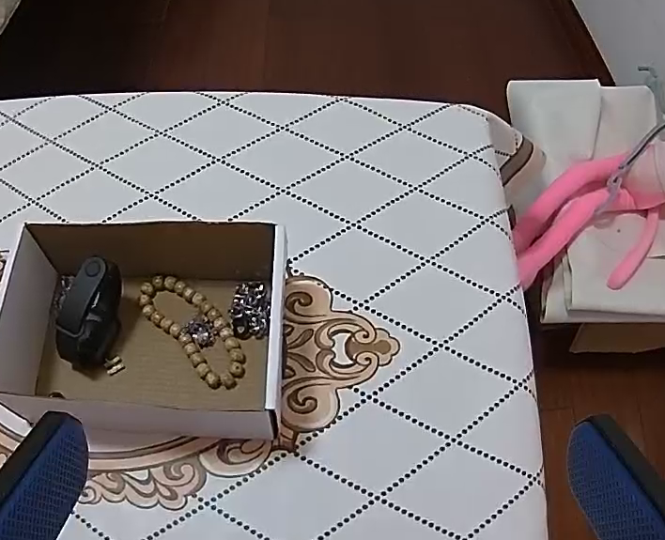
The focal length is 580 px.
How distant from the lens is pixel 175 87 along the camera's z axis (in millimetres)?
1108

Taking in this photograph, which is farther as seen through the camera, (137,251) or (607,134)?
(607,134)

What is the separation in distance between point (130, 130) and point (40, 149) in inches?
3.34

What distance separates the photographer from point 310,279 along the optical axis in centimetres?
41.2

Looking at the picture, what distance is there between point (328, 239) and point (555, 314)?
1.309 ft

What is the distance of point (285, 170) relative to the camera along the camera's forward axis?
45.9 cm

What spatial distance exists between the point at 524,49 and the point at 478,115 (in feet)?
2.87

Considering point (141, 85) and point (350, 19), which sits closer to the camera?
point (141, 85)

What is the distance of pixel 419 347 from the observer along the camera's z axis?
0.39 m

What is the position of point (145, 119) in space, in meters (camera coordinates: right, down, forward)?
(-0.165, -0.132, 0.481)

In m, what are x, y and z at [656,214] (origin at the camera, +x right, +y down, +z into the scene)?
(0.484, -0.080, 0.769)

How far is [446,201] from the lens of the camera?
45.1cm

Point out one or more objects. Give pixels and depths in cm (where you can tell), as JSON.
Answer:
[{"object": "open white cardboard box", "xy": [6, 315], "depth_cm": 31.9}, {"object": "black wristband", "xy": [85, 315], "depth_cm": 33.7}, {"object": "tan bead bracelet", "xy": [189, 333]}, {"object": "pink plush toy", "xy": [650, 188], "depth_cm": 74.1}]

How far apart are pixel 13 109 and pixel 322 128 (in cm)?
30.3

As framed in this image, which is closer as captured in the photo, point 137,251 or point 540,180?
point 137,251

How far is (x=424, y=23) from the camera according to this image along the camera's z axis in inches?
49.15

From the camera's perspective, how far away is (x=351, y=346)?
1.276 ft

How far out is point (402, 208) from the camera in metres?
0.45
